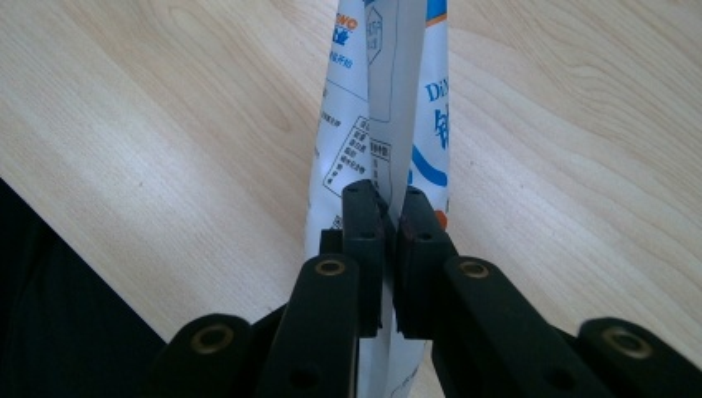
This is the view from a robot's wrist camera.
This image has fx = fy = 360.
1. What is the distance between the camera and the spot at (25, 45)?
8.3in.
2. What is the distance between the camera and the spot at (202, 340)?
2.2in.
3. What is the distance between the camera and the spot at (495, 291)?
2.6in.
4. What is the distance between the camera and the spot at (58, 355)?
9.6in.
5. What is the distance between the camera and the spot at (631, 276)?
8.4in.
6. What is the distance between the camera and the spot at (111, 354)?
9.6in.
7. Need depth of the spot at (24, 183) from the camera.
8.1in.
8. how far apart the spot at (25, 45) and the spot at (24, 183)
3.2in.
